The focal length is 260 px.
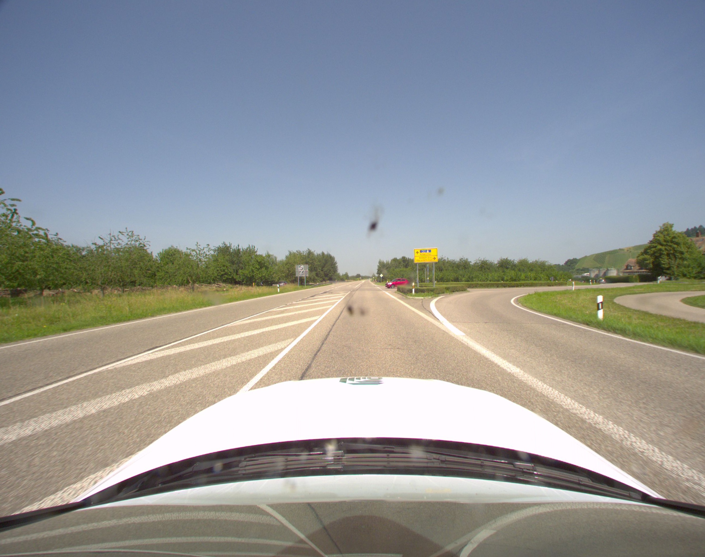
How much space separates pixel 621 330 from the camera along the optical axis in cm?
712

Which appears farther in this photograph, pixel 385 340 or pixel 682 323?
pixel 682 323

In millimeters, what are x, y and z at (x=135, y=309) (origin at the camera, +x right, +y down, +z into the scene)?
(-11487, 1687, 13646)

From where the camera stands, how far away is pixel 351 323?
9.14m

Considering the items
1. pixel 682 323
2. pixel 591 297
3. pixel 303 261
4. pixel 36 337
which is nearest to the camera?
pixel 36 337

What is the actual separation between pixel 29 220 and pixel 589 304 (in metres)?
34.6

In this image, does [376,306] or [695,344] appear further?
[376,306]

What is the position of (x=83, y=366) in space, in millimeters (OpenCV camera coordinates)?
(-5054, 1632, 4869)

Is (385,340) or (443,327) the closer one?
(385,340)

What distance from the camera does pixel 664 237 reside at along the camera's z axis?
59902 millimetres

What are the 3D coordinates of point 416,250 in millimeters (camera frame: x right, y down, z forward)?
(5622, -2457, 25270)

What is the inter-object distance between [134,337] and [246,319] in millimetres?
3459

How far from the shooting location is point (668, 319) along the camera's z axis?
33.1ft

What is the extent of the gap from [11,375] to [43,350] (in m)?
2.21

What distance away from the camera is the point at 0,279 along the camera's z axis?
14.0m

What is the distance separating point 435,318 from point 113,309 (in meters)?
14.5

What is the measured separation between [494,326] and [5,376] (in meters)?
10.9

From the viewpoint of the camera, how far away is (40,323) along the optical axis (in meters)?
9.30

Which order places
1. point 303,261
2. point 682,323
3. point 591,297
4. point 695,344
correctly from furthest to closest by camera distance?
1. point 303,261
2. point 591,297
3. point 682,323
4. point 695,344

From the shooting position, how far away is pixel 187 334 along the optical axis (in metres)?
7.61

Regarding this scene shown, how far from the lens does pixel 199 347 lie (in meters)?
6.13

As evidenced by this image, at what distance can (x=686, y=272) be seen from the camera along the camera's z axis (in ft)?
174

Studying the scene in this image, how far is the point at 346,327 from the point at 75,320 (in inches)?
427
